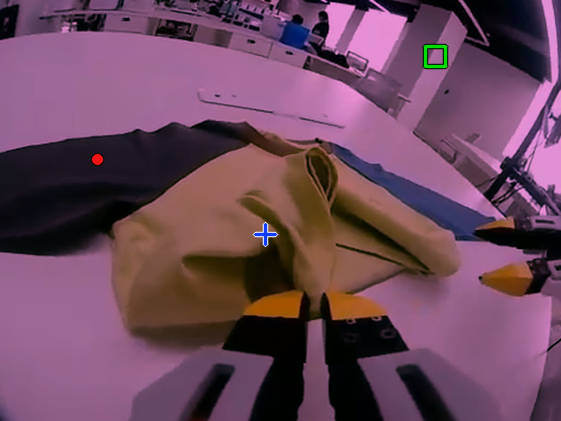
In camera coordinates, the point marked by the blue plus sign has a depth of 0.115 m.
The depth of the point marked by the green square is 2.936 m.
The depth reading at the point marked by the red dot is 0.174 m.
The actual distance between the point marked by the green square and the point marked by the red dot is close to 4.569 m.
